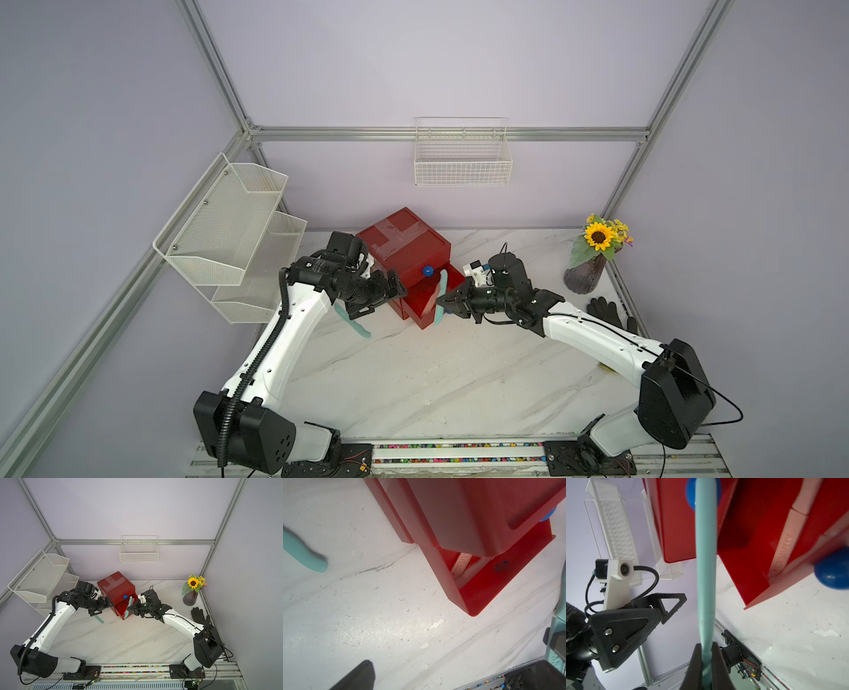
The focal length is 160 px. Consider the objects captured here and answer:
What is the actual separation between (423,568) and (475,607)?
138mm

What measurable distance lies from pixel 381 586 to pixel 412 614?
76 mm

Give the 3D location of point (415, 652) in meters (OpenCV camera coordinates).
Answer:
(-0.014, 0.127, 0.343)

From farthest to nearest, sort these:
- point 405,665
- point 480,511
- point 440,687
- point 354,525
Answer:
point 440,687
point 405,665
point 354,525
point 480,511

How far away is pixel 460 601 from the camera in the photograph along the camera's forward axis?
0.650 ft

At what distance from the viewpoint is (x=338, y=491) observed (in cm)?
24.5

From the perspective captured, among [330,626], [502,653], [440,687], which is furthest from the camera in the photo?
[502,653]

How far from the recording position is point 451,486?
7.9 centimetres

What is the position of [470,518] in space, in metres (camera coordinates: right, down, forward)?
(0.024, -0.032, 0.081)

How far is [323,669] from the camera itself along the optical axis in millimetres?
291

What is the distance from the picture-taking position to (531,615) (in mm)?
463

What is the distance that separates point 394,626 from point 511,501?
0.279m

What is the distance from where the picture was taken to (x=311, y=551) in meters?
0.252

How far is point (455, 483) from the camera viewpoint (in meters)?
0.076

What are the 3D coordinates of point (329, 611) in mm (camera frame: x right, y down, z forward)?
(-134, 37, 276)

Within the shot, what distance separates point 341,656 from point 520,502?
0.318 metres

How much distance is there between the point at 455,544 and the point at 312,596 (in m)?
0.234

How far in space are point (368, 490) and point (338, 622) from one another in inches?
7.50

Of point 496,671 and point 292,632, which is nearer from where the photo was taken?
point 292,632

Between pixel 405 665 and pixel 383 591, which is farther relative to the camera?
pixel 405 665

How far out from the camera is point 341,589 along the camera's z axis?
0.899ft

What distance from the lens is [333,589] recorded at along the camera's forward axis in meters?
0.271

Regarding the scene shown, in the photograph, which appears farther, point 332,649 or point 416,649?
point 416,649
